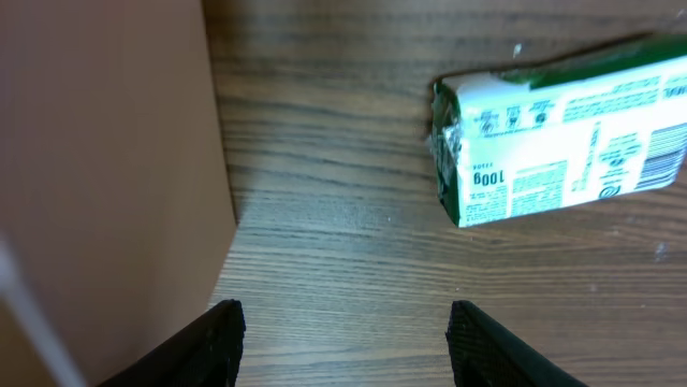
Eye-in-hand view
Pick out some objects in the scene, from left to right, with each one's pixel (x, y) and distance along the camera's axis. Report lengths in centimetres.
brown cardboard box: [116, 213]; 8.5 cm
green and white package: [506, 144]; 11.9 cm

